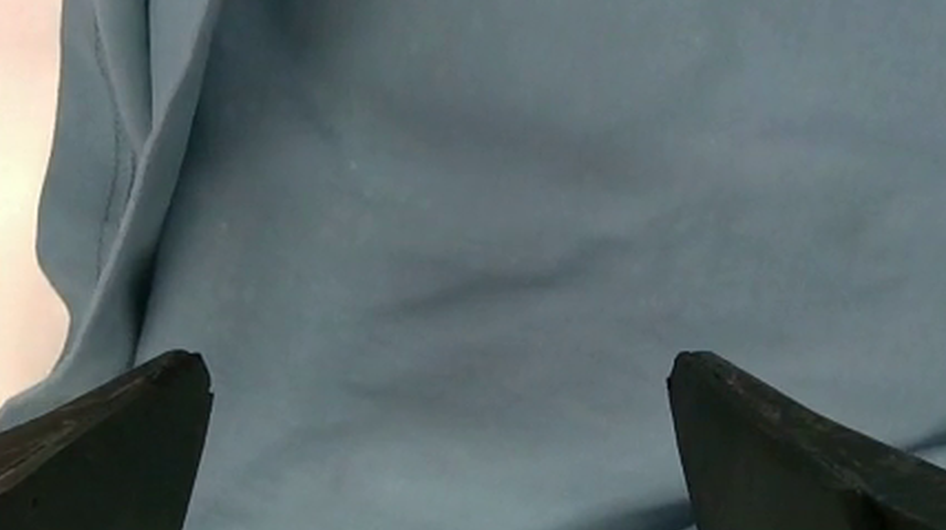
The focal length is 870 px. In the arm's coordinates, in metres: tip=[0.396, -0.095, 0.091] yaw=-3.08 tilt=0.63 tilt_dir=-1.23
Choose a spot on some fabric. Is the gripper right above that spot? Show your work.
Fabric: at (513, 69)
Spot straight below the gripper: (502, 256)
Error right in the image ≈ 0.003 m
Error up in the image ≈ 0.047 m
Image right, in the arm's axes = (cos(yaw), sin(yaw)) = (cos(-3.08), sin(-3.08)) = (-0.998, -0.062)
Image up, in the arm's axes = (-sin(yaw), cos(yaw)) = (0.062, -0.998)
Move = error right × image right + error up × image up = 0.003 × (-0.998, -0.062) + 0.047 × (0.062, -0.998) = (0.000, -0.047) m
Goal = tip + move = (0.396, -0.095) + (0.000, -0.047) = (0.396, -0.142) m
Distance to move = √(0.000² + (-0.047)²) = 0.047 m
Lined up (within 0.02 m)? 0.047 ≥ 0.02, so no
